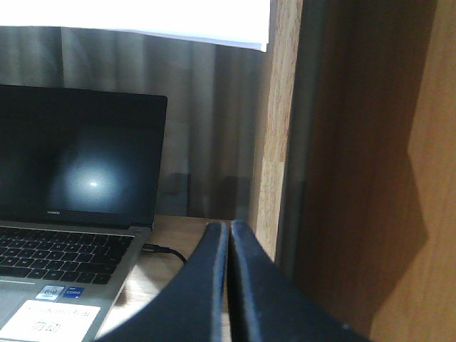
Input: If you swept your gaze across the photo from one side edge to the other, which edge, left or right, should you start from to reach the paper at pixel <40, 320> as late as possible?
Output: right
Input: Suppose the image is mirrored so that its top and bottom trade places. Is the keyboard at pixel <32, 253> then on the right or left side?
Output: left
